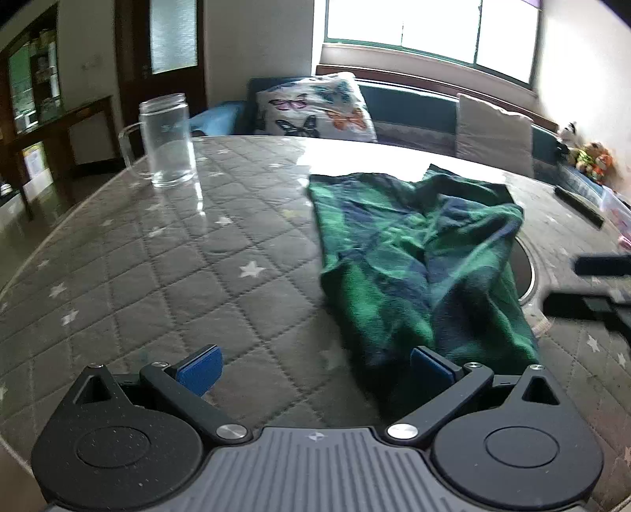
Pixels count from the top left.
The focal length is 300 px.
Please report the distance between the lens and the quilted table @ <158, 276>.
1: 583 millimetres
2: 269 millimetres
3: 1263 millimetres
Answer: 2
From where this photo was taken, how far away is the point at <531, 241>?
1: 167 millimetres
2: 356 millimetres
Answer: 2
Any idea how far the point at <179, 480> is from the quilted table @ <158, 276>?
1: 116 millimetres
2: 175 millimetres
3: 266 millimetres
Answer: 3
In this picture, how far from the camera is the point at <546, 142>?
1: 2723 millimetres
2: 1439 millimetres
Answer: 2
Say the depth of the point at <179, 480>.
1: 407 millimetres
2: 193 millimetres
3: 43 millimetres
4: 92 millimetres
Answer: 3
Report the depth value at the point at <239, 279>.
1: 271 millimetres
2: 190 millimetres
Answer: 1
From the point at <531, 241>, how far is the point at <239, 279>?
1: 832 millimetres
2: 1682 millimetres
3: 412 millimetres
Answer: 3
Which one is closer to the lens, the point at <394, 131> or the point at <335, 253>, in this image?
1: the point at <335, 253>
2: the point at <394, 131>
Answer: 1
